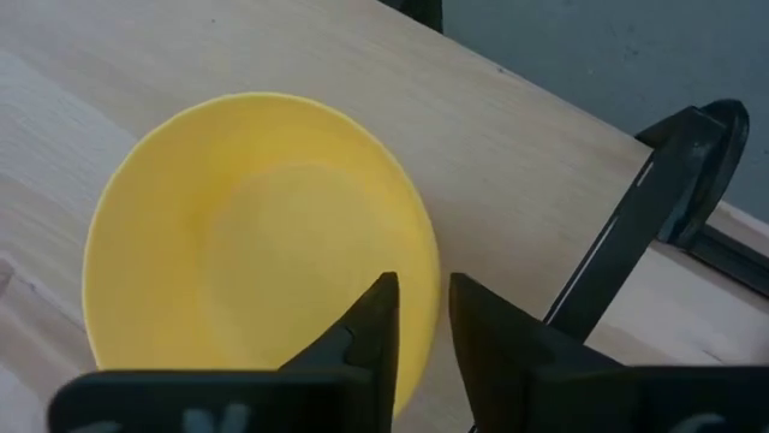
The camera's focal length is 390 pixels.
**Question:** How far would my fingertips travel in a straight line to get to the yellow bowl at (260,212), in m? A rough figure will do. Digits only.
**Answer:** 0.08

